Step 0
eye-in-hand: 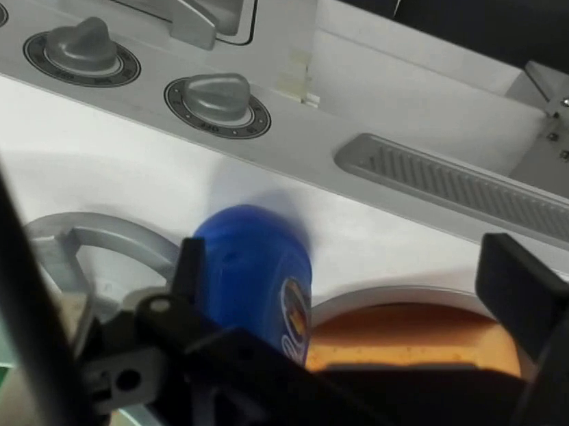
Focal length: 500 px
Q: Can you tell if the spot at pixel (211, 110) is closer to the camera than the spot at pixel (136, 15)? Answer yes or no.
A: yes
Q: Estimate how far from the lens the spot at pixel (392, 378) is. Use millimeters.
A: 96
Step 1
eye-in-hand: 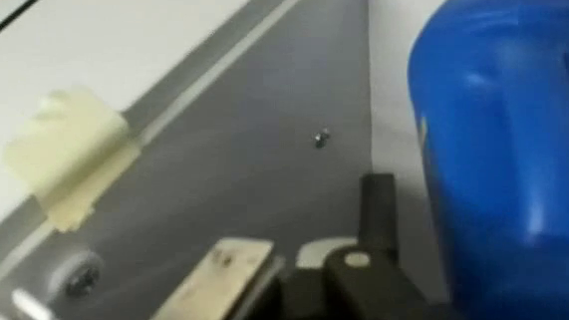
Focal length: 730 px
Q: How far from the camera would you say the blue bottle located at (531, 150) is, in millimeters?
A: 148
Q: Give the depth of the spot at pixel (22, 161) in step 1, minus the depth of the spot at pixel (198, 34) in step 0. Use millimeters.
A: -141
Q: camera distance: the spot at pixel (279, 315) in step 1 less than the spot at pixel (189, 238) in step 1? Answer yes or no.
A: yes
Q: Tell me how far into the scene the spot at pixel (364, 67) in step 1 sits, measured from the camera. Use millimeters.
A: 261
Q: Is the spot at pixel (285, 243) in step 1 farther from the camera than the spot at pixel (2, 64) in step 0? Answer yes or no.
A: yes
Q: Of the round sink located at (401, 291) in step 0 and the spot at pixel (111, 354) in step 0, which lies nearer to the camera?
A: spot at pixel (111, 354) in step 0
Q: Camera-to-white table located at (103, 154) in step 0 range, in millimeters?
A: 235
